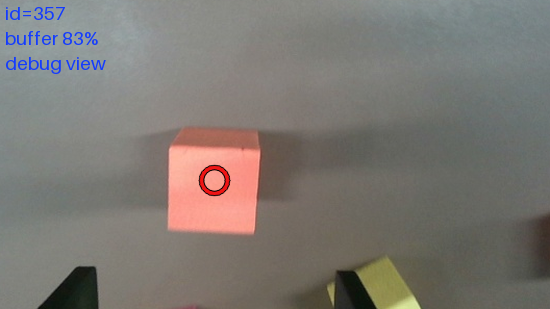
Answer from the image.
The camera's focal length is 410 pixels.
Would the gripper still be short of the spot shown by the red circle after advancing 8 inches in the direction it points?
nope

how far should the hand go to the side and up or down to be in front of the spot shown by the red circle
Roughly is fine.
I'd say 0 inches to the left and 1 inch up.

